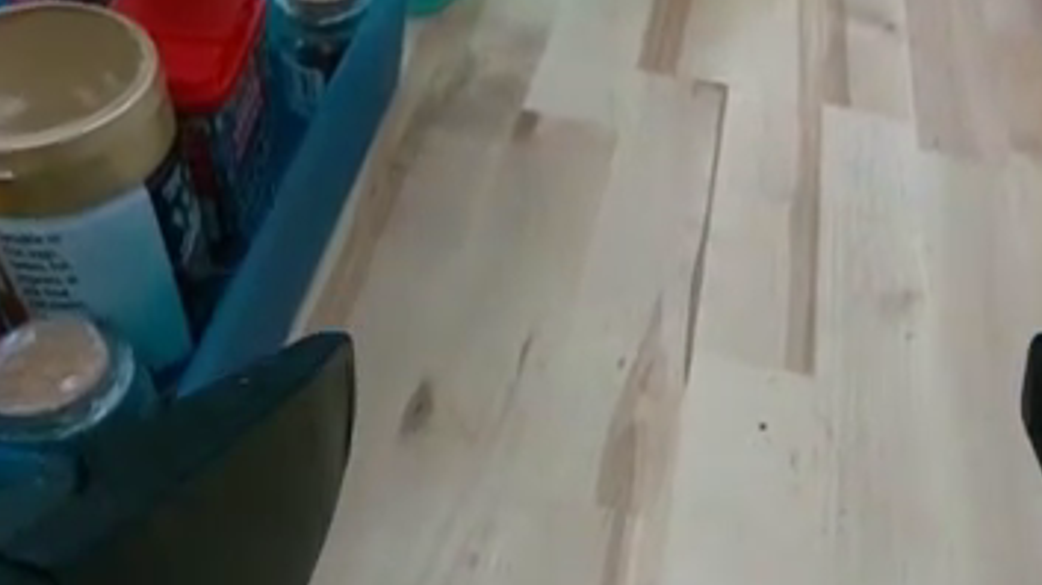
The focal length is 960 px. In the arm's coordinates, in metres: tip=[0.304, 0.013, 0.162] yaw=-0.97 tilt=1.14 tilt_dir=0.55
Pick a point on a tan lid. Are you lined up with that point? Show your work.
Tan lid: at (28, 110)
Spot straight below the gripper: below the picture
Offset right in the picture ≈ -0.146 m
Offset up in the picture ≈ 0.114 m
Picture right, in the arm's axes = (cos(yaw), sin(yaw)) = (cos(-0.97), sin(-0.97)) = (0.565, -0.825)
Picture up, in the arm's axes = (-sin(yaw), cos(yaw)) = (0.825, 0.565)
Move = offset right × picture right + offset up × picture up = -0.146 × (0.565, -0.825) + 0.114 × (0.825, 0.565) = (0.012, 0.185) m
Goal = tip + move = (0.304, 0.013) + (0.012, 0.185) = (0.316, 0.198) m
Distance to move = √(0.012² + 0.185²) = 0.185 m
Lined up (within 0.02 m)? 0.185 ≥ 0.02, so no
